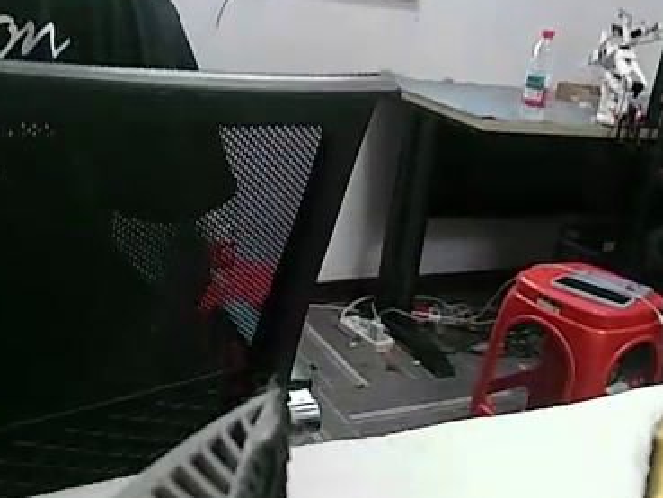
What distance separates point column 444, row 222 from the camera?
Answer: From the lens, point column 444, row 222 is about 2.17 metres away.
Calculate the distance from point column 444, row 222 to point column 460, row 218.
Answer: A string stretched from point column 444, row 222 to point column 460, row 218 would measure 0.04 metres.
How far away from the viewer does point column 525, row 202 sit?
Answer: The distance between the lens and point column 525, row 202 is 2.22 metres.
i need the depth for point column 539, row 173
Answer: Relative to the camera, point column 539, row 173 sits at a depth of 2.19 metres.
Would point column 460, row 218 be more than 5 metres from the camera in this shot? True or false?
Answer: false
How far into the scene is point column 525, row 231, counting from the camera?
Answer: Point column 525, row 231 appears at a camera distance of 2.27 metres.
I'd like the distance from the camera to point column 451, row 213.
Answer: Relative to the camera, point column 451, row 213 sits at a depth of 2.14 metres.
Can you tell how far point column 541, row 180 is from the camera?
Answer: From the lens, point column 541, row 180 is about 2.20 metres away.
